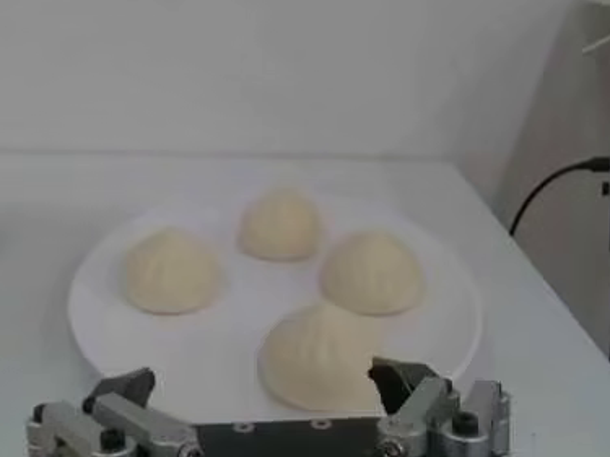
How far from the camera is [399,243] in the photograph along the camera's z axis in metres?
0.446

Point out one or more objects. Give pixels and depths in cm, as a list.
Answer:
- white plate [199,348]: 37.3 cm

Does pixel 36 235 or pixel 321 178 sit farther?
pixel 321 178

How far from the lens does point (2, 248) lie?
0.486 m

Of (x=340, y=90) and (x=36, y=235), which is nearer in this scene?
(x=36, y=235)

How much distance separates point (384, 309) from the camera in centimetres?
41.8

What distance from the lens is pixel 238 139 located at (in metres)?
0.711

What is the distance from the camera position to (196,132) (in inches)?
27.69

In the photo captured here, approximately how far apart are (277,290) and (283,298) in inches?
0.47

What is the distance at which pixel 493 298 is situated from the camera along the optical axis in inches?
18.39

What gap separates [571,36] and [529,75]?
56mm

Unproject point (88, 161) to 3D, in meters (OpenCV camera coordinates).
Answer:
(-0.287, -0.089, 0.685)

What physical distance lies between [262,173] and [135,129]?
0.182 m

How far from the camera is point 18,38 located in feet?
2.052

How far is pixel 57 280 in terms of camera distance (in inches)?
17.54

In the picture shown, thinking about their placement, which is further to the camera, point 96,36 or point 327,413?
point 96,36

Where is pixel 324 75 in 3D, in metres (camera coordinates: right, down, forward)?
(0.021, -0.187, 0.674)

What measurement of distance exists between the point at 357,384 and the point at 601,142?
1.691 feet
